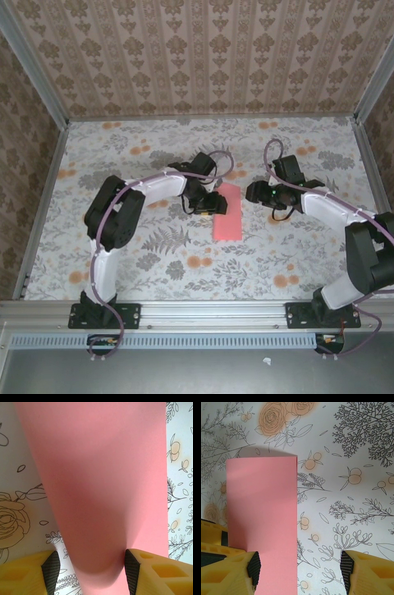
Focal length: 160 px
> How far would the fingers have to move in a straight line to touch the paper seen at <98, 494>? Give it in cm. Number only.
3.8
